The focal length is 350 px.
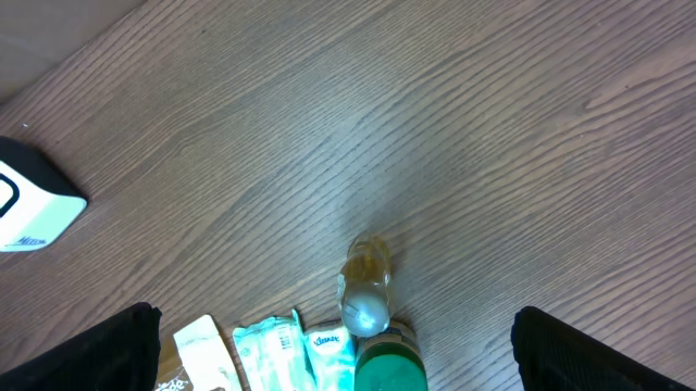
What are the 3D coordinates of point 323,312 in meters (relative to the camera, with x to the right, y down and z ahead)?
(-0.024, 0.134, 0.398)

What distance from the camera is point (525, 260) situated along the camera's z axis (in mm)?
376

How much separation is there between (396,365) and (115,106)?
42.0cm

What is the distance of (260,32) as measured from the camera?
1.301 feet

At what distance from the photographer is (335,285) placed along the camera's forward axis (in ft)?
1.299

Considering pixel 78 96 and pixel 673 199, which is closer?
pixel 673 199

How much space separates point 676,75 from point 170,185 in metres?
0.558

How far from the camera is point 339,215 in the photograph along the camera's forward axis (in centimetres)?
39.4

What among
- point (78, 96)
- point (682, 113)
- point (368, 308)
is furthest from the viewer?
point (78, 96)

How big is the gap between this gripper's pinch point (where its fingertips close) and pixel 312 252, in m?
0.306

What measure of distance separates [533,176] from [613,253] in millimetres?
116

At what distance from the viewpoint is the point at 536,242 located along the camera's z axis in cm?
37.5

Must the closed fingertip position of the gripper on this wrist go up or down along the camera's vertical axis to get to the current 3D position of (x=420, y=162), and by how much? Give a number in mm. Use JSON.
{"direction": "up", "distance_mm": 69}

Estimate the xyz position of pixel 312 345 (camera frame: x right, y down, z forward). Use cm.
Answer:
(-3.4, 16.2, 37.4)

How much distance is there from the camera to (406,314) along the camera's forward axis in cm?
39.0

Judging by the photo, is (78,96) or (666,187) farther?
(78,96)

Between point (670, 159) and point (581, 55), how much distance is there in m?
0.140

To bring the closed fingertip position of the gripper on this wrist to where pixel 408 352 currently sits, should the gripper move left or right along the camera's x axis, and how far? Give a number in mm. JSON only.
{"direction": "right", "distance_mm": 58}

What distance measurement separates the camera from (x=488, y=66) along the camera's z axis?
0.375 m

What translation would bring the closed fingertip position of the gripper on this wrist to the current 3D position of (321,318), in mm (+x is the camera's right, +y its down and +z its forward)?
(-26, 106, 304)

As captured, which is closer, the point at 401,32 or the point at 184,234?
the point at 401,32

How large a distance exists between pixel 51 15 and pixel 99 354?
0.446 meters

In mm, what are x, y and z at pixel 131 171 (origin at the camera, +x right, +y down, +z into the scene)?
(-253, -27, 415)

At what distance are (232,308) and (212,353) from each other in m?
0.050

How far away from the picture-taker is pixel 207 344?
39.1 cm

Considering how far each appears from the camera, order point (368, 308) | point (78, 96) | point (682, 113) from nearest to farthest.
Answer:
point (368, 308) < point (682, 113) < point (78, 96)

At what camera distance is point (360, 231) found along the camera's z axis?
39.2 cm
